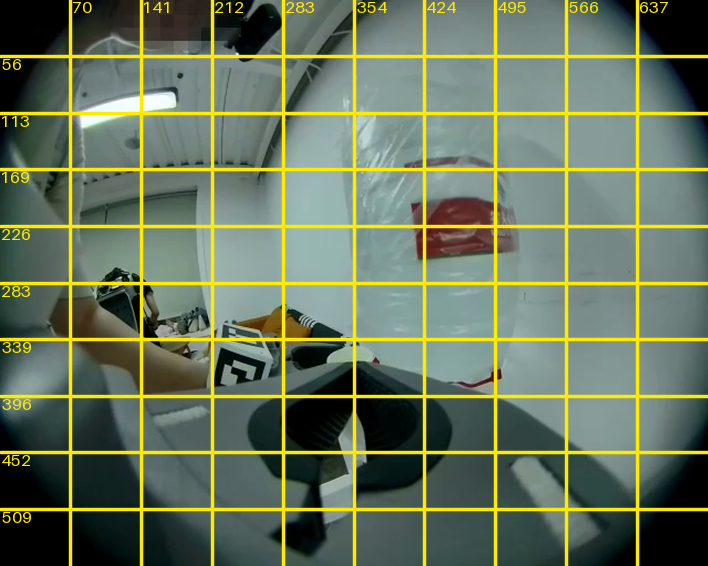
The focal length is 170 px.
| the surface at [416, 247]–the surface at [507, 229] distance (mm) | 109 |
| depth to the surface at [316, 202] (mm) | 1042 |
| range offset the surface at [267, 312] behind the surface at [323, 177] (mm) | 1497 |
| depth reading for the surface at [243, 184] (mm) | 2201 |
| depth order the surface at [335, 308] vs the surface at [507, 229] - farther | surface at [335, 308] |
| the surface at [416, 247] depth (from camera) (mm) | 158 |
